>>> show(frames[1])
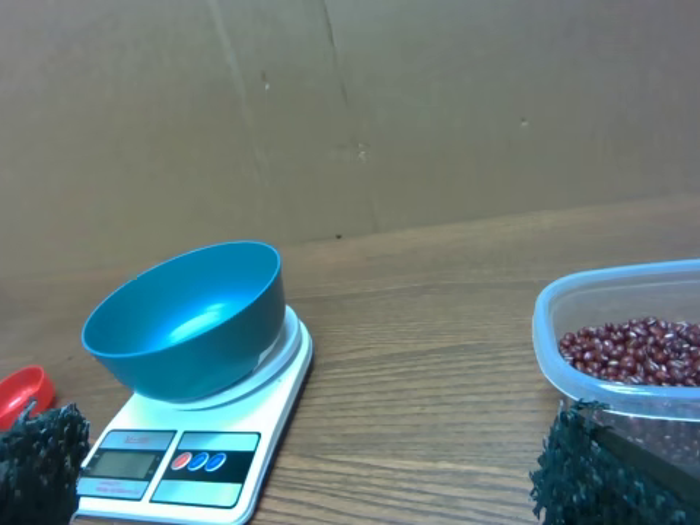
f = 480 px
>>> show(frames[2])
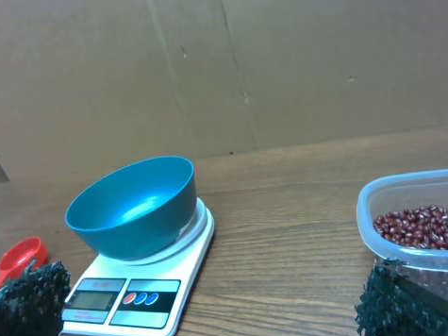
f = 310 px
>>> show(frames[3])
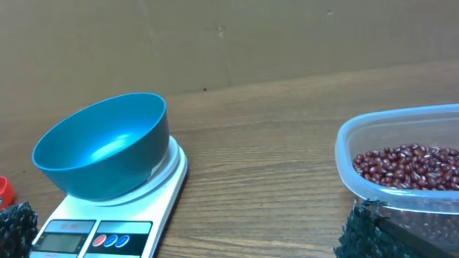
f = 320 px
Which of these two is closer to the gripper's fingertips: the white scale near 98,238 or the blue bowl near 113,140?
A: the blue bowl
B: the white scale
B
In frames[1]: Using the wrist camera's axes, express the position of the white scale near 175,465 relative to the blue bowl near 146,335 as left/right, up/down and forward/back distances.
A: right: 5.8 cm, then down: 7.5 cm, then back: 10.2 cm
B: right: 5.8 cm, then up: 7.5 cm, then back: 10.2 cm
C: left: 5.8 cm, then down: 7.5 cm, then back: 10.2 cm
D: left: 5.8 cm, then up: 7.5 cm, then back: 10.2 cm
A
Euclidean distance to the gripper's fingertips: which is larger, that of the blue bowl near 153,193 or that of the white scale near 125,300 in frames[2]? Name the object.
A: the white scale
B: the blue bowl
B
